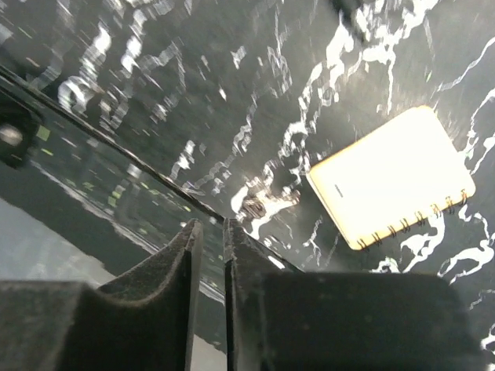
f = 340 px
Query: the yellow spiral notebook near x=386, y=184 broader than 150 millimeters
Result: No.
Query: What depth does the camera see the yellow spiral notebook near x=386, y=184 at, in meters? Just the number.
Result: 0.278
